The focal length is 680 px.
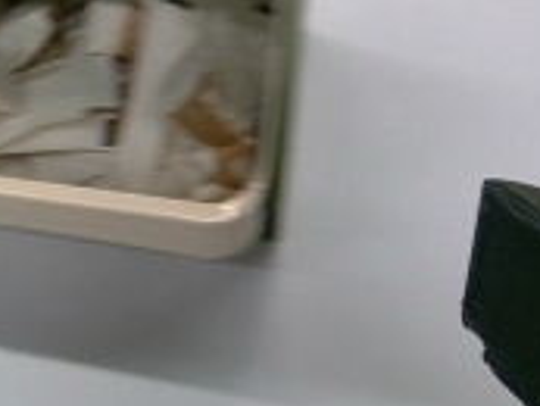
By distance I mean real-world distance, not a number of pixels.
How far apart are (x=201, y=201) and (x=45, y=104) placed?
5.8cm

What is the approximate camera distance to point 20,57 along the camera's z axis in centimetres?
20.7

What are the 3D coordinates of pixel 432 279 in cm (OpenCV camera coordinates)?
(5.2, 2.5, 23.8)

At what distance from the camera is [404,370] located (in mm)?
218

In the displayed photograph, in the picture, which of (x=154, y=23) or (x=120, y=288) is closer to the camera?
(x=154, y=23)

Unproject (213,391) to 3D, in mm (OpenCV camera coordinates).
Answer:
(-18, 58, 210)

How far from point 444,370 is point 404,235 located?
0.05m

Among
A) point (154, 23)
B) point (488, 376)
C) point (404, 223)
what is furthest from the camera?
point (404, 223)

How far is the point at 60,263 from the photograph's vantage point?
0.23 meters

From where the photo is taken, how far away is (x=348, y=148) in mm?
270

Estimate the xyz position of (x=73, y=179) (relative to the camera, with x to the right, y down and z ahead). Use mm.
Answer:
(-60, -7, 201)

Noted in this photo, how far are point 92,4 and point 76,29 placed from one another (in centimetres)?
1.2

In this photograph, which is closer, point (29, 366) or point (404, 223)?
point (29, 366)

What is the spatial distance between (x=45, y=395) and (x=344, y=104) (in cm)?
16.1

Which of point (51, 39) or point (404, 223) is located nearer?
point (51, 39)

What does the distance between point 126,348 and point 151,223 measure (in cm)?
6.4

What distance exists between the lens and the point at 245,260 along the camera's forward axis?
238 mm

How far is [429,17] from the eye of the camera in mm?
319

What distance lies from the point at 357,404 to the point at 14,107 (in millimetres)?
136

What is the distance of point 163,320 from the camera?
0.22 meters

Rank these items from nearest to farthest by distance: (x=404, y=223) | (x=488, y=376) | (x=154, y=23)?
(x=154, y=23) < (x=488, y=376) < (x=404, y=223)

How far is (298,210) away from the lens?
25.2 cm

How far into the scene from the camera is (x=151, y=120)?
197 millimetres
